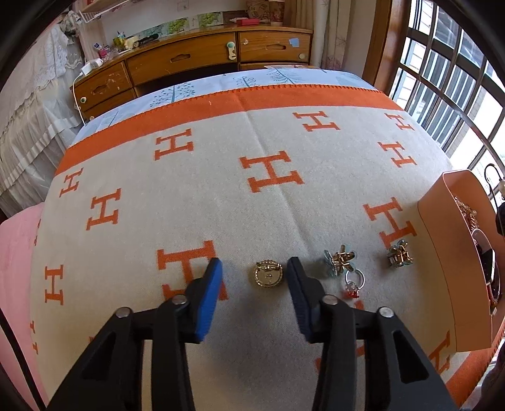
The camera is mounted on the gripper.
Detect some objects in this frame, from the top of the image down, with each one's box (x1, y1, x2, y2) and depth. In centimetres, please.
wooden drawer cabinet: [83, 89, 136, 120], 65.4 cm
small metal hair claw: [387, 239, 413, 268], 11.4 cm
small metal hair claw: [324, 245, 356, 278], 11.4 cm

